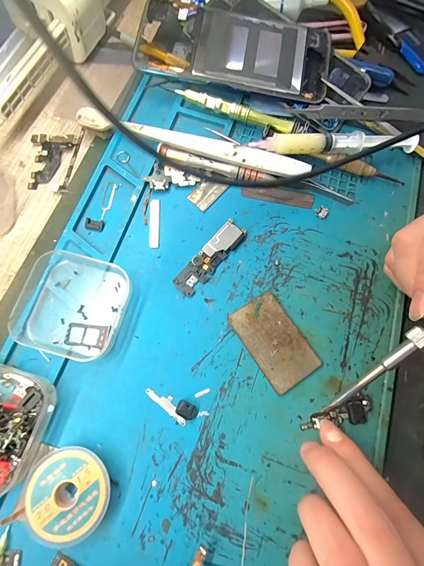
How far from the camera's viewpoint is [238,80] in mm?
225

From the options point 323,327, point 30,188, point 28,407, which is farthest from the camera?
point 30,188

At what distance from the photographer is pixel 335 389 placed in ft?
0.595

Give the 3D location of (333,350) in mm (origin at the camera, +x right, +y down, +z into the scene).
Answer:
(83, 46, 189)

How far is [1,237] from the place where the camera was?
206 millimetres

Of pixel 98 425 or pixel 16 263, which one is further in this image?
pixel 16 263

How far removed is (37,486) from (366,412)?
0.197 m

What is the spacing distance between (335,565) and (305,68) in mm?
321

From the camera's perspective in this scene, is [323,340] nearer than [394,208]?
Yes

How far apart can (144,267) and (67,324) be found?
62mm

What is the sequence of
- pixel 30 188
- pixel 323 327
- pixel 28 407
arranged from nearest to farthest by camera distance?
pixel 28 407 < pixel 323 327 < pixel 30 188

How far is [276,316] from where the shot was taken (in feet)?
0.627

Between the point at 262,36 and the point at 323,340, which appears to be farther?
the point at 262,36

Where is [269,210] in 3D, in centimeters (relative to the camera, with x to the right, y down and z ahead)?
(4.5, -5.6, 21.5)

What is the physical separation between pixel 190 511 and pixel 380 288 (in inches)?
7.50

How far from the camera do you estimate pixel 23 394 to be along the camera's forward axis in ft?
0.545

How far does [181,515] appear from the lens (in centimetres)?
16.0

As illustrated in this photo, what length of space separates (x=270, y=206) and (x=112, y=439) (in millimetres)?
194

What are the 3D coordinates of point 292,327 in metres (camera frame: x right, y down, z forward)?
(0.055, 0.031, 0.190)

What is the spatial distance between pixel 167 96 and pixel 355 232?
189 mm

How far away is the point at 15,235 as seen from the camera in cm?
20.7

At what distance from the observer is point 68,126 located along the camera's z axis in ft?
0.763

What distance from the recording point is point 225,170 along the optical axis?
0.213 m
